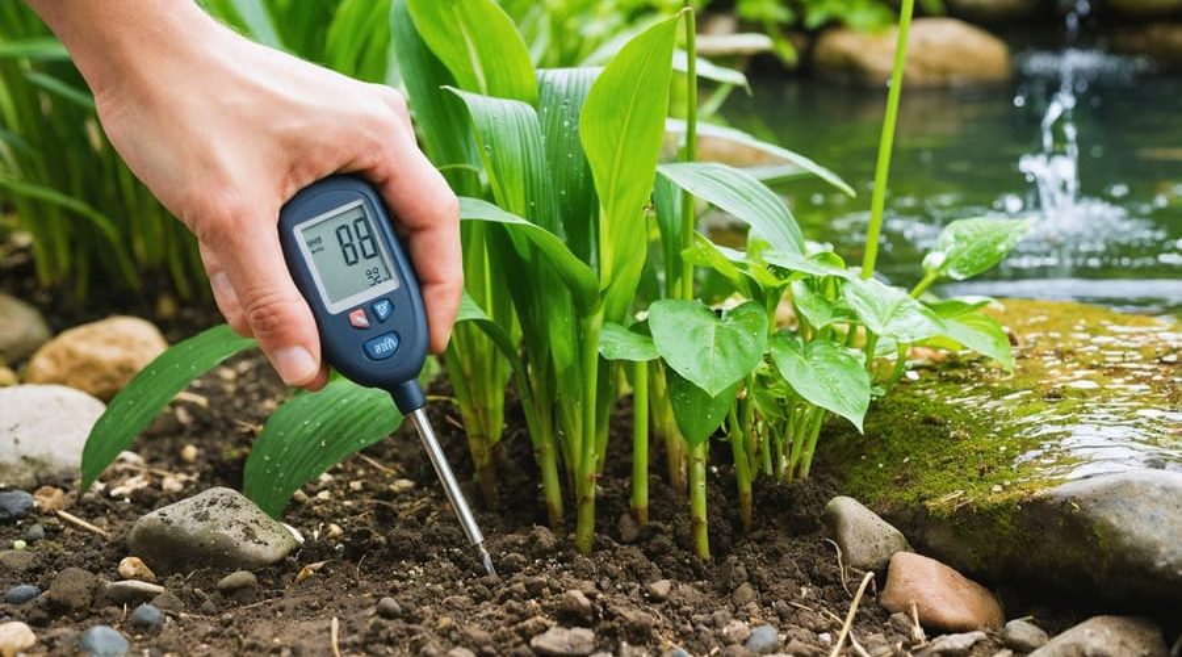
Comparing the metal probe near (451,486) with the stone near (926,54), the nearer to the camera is the metal probe.
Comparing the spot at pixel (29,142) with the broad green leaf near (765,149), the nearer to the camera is the broad green leaf near (765,149).
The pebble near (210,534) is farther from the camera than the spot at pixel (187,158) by 9.8 centimetres.
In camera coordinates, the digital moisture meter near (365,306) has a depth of 54.8 centimetres.
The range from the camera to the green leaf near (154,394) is 61.8 centimetres.
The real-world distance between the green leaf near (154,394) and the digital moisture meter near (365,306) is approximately 11.3 centimetres.
